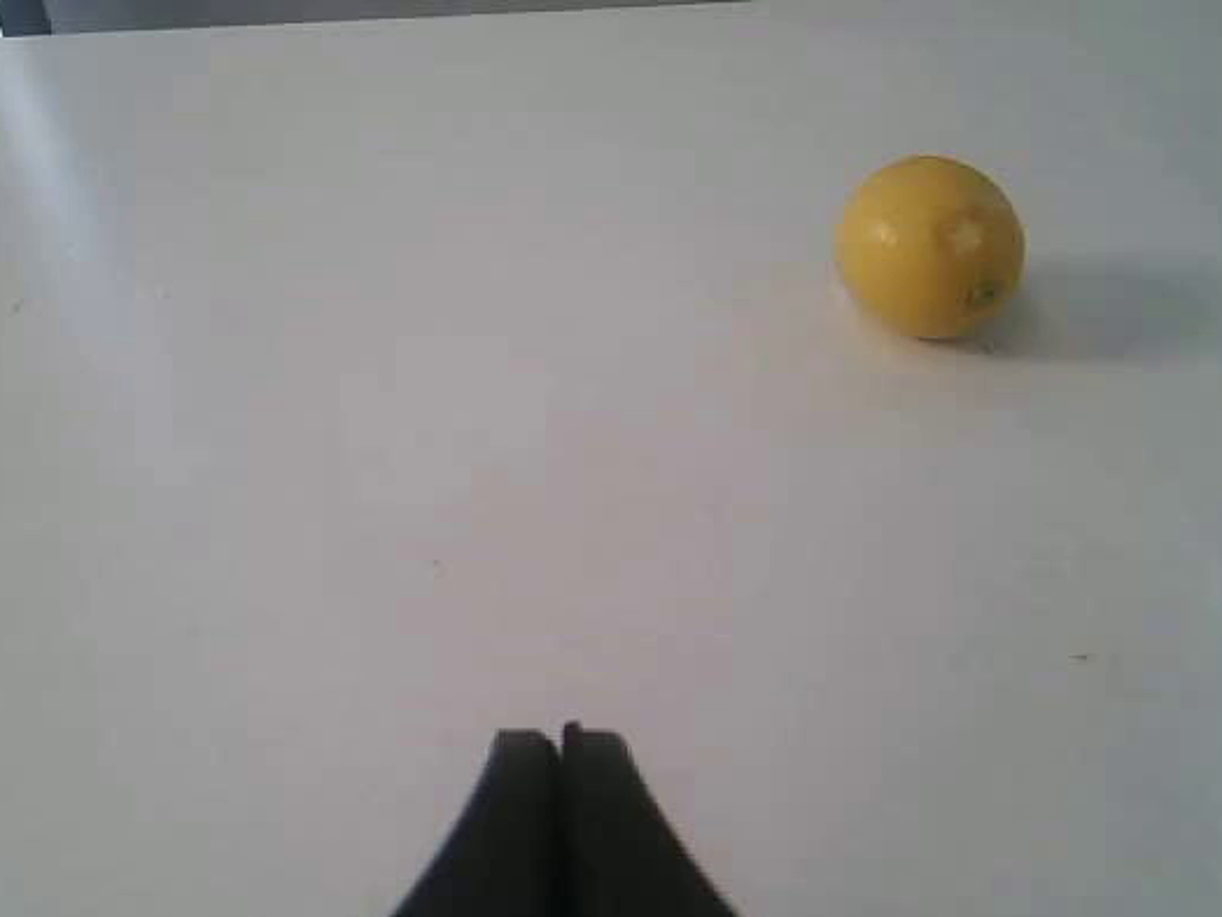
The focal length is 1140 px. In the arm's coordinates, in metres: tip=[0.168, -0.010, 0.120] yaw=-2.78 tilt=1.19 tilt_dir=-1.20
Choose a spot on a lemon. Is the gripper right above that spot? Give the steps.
Lemon: at (929, 246)
Spot straight below the gripper: below the picture
Error right in the picture ≈ 0.121 m
Error up in the picture ≈ 0.266 m
Picture right, in the arm's axes = (cos(yaw), sin(yaw)) = (cos(-2.78), sin(-2.78)) = (-0.935, -0.354)
Picture up, in the arm's axes = (-sin(yaw), cos(yaw)) = (0.354, -0.935)
Move = error right × picture right + error up × picture up = 0.121 × (-0.935, -0.354) + 0.266 × (0.354, -0.935) = (-0.019, -0.292) m
New position = tip + move = (0.168, -0.010) + (-0.019, -0.292) = (0.149, -0.302) m
Length of the move = √((-0.019)² + (-0.292)²) = 0.293 m
Lined up (within 0.02 m)? 0.293 ≥ 0.02, so no
